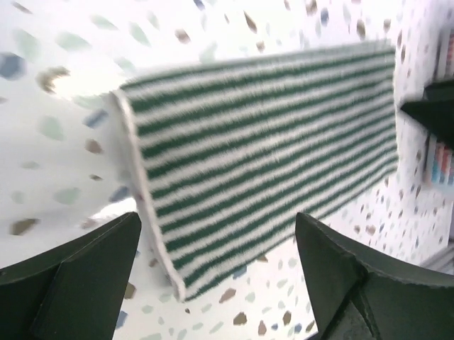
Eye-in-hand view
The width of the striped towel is 18.1 centimetres.
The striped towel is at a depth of 24.1 centimetres.
